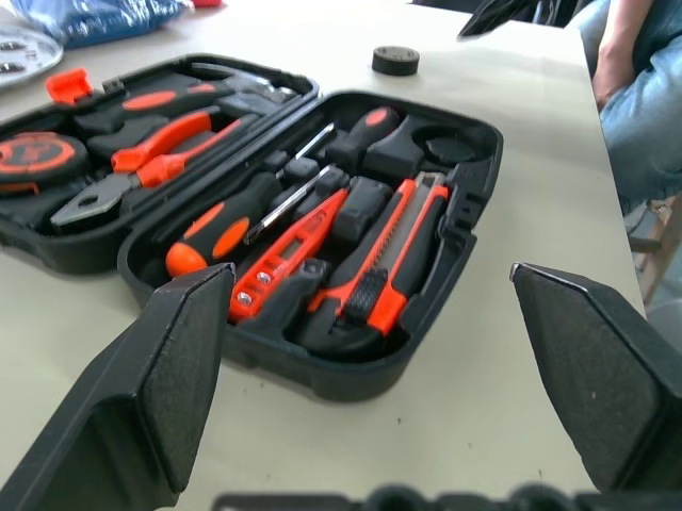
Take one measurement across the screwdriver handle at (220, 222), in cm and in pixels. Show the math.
Real size ≈ 2.3 cm
Edge pixels: (208, 210), (240, 242)
Apparent size = √((240 − 208)² + (242 − 210)²) = 45 px
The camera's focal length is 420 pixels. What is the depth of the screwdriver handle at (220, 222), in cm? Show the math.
Distance = focal length × real size ÷ apparent size = 420 × 2.3 ÷ 45 = 21.5 cm
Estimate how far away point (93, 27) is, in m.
0.444
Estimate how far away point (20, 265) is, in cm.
21.7
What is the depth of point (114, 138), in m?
0.267
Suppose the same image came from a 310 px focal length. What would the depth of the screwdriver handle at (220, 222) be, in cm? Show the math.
Distance = focal length × real size ÷ apparent size = 310 × 2.3 ÷ 45 = 15.8 cm
